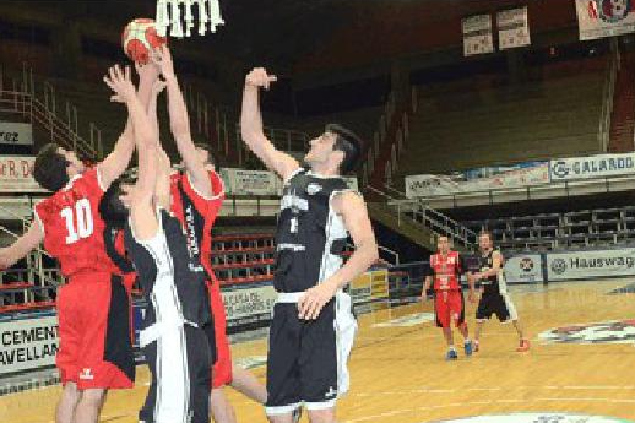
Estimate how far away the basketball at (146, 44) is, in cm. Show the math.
Edges: (143, 18), (143, 65)
True size ≈ 22.0 cm
Apparent size = 65 - 18 = 47 px
Focal length ≈ 920 px
Distance = focal length * true size / apparent size = 920 * 22.0 / 47 = 430.6 cm
